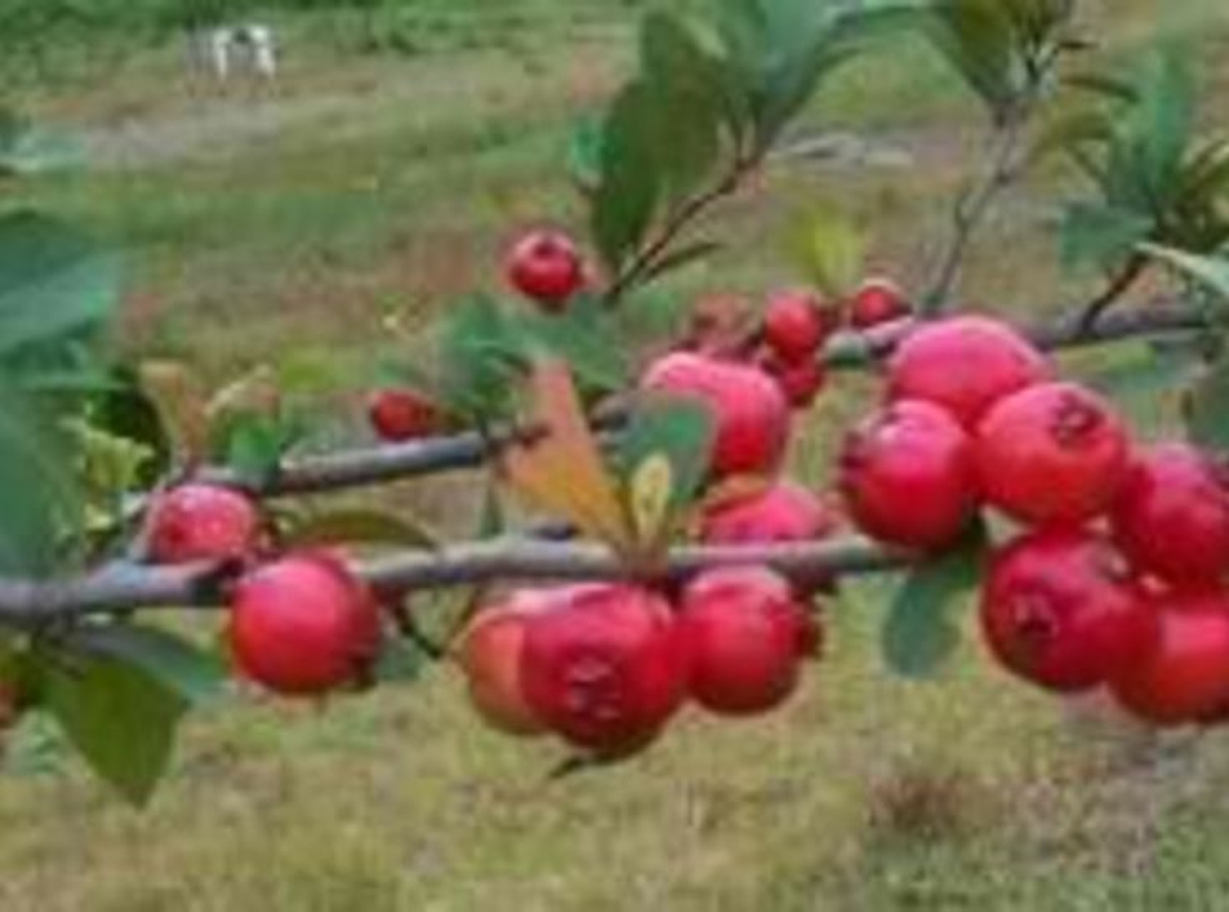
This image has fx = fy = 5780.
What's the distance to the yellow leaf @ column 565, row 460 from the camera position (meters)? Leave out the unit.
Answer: 0.480
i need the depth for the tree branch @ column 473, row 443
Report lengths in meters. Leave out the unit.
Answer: 0.553
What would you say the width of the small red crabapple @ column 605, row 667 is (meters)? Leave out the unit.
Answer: 0.014
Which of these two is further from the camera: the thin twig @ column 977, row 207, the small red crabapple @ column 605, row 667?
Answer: thin twig
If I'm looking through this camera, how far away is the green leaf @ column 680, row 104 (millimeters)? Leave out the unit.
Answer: 546
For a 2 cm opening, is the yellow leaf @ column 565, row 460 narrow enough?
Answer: yes
